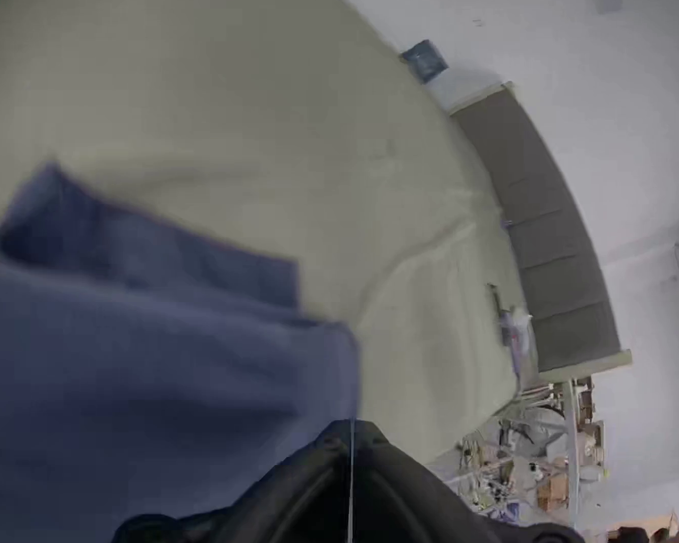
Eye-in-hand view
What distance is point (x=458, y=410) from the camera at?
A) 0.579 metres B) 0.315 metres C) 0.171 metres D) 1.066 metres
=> B)
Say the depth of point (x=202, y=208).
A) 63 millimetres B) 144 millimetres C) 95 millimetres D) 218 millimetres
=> B)
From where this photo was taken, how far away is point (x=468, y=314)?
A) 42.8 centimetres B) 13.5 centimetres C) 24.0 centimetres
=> A)
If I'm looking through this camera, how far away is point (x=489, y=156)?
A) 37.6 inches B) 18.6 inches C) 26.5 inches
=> A)
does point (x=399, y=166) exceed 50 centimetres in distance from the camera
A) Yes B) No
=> B)
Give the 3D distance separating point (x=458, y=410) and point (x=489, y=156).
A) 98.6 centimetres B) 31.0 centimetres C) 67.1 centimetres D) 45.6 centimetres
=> A)
